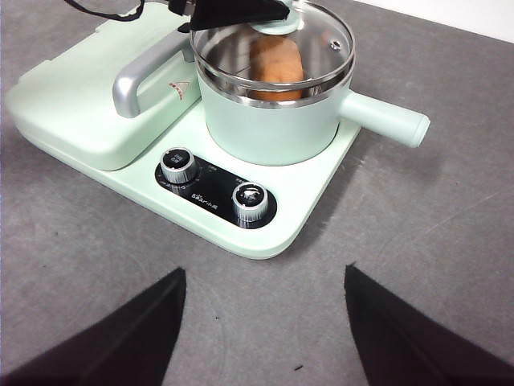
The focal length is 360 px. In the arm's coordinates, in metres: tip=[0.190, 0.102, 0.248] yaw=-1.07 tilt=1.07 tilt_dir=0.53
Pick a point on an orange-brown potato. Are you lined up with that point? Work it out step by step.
Orange-brown potato: at (275, 64)
Spot straight below the gripper: below the image
Gap right in the image ~ 0.006 m
Gap up in the image ~ 0.262 m
Image right, in the arm's axes = (cos(yaw), sin(yaw)) = (cos(-1.07), sin(-1.07)) = (0.480, -0.877)
Image up, in the arm's axes = (-sin(yaw), cos(yaw)) = (0.877, 0.480)
Move = gap right * image right + gap up * image up = 0.006 * (0.480, -0.877) + 0.262 * (0.877, 0.480) = (0.233, 0.120) m
Goal = tip + move = (0.190, 0.102) + (0.233, 0.120) = (0.423, 0.222) m
Distance to move = sqrt(0.233**2 + 0.120**2) = 0.262 m
Lined up (within 0.02 m)? 0.262 >= 0.02, so no
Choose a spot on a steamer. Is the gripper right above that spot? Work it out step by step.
Steamer: at (273, 121)
Spot straight below the gripper: below the image
Gap right in the image ~ 0.004 m
Gap up in the image ~ 0.204 m
Image right, in the arm's axes = (cos(yaw), sin(yaw)) = (cos(-1.07), sin(-1.07)) = (0.480, -0.877)
Image up, in the arm's axes = (-sin(yaw), cos(yaw)) = (0.877, 0.480)
Move = gap right * image right + gap up * image up = 0.004 * (0.480, -0.877) + 0.204 * (0.877, 0.480) = (0.181, 0.094) m
Goal = tip + move = (0.190, 0.102) + (0.181, 0.094) = (0.371, 0.196) m
Distance to move = sqrt(0.181**2 + 0.094**2) = 0.204 m
Lined up (within 0.02 m)? 0.204 >= 0.02, so no
